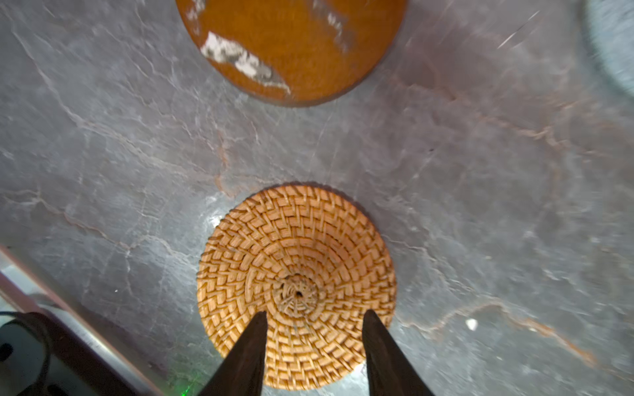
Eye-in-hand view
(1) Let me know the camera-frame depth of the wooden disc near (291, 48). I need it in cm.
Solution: about 10.4 cm
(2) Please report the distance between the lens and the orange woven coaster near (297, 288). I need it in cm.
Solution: about 12.2 cm
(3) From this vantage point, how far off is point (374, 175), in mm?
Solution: about 122 mm
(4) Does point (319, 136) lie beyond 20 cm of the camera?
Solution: no
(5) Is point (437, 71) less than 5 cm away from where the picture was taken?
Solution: no
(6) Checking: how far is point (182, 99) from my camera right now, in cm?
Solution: about 11.6 cm
